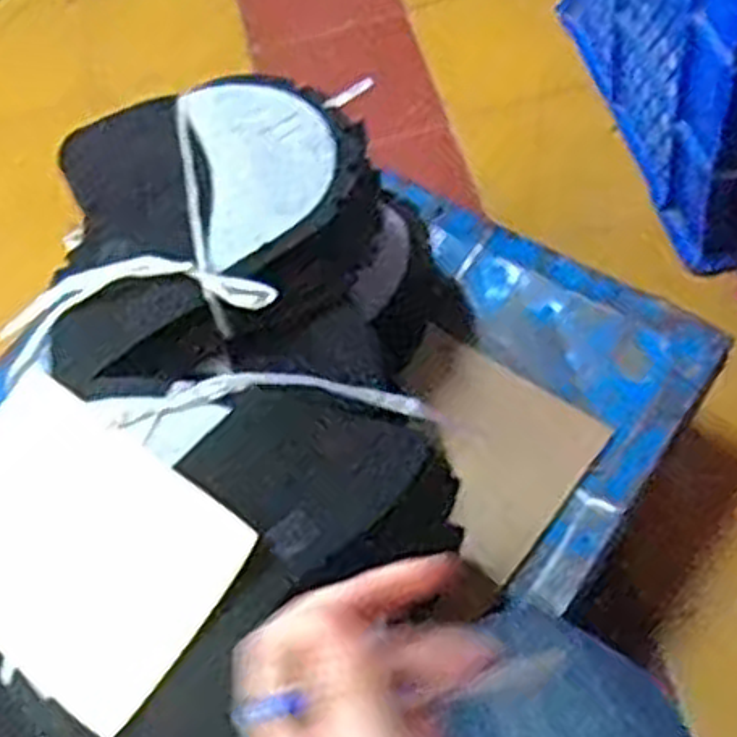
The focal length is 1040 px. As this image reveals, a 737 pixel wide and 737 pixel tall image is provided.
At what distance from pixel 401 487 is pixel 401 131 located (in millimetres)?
694

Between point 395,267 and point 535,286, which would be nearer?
point 395,267

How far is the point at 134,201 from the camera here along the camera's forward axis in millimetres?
667

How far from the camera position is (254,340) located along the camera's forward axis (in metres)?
0.649

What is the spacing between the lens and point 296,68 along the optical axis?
4.044 feet

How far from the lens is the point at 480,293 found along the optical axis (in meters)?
0.825

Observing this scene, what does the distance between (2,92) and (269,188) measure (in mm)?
707

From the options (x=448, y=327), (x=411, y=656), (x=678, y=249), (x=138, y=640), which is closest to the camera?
(x=411, y=656)

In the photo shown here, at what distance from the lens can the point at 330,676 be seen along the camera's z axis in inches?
11.95

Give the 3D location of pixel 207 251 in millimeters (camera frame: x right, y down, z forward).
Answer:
(-98, -72, 640)

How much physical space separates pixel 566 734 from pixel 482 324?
363 mm

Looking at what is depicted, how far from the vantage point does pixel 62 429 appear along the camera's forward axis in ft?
1.757

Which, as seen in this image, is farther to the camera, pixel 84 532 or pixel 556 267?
pixel 556 267

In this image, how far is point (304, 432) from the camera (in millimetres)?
546

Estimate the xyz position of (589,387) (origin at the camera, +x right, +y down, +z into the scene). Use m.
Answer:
(0.165, 0.014, 0.772)

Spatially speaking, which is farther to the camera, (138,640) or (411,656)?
(138,640)

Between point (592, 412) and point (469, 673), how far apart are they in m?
0.446

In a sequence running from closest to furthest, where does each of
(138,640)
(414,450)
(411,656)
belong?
(411,656) → (138,640) → (414,450)

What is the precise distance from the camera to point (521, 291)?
817 millimetres

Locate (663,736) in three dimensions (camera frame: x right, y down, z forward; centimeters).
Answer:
(15.4, 19.1, 54.0)

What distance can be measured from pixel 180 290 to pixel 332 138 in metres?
0.138

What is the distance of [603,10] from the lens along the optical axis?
104.1 cm

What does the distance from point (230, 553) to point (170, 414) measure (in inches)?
3.19
